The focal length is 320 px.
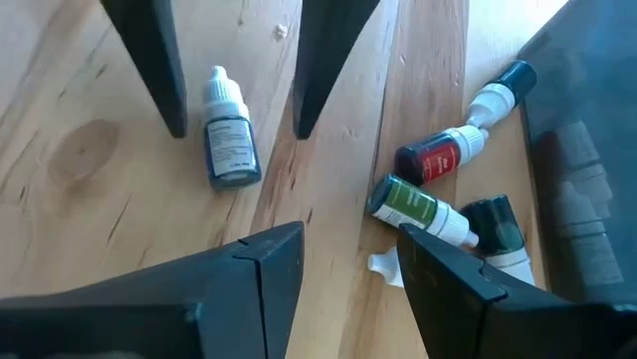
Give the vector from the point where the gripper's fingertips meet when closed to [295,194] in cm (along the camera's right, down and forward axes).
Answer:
(-2.2, -1.2, 2.4)

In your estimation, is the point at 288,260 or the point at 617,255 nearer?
the point at 288,260

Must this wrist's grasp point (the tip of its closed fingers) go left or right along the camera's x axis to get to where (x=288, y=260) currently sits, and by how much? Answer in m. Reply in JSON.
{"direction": "left", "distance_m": 0.019}

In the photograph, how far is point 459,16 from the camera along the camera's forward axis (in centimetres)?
18.9

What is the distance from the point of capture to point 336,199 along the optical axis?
13.7 centimetres

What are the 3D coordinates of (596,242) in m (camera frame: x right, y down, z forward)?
(0.117, 0.027, 0.136)

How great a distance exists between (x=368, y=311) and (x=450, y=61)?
0.14 m

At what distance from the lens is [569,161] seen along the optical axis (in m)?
0.15

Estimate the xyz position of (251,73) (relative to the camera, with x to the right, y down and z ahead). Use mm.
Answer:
(-33, -47, 144)

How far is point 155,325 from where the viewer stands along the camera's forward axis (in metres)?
0.04

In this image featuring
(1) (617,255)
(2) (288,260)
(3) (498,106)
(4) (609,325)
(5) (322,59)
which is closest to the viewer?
(4) (609,325)

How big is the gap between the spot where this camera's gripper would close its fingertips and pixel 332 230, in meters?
0.03

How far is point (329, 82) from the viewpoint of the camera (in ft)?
0.36

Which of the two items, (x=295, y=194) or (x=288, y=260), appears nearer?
(x=288, y=260)

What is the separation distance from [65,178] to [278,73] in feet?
0.30

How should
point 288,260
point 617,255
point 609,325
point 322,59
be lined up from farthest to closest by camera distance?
point 617,255 > point 322,59 > point 288,260 > point 609,325

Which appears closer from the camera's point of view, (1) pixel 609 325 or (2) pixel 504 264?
(1) pixel 609 325

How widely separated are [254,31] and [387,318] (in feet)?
0.46

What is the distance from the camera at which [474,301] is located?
2.42 inches

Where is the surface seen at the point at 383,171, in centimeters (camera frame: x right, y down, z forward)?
(2.7, -0.4, 14.7)

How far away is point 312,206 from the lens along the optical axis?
5.26 inches

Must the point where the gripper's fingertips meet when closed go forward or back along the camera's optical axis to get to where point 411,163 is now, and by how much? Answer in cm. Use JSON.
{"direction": "forward", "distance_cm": 2.6}

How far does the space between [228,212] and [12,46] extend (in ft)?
0.34

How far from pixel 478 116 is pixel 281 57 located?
9.8cm

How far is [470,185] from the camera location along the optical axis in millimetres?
156

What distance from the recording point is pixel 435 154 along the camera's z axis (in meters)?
0.14

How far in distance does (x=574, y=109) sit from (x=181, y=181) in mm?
174
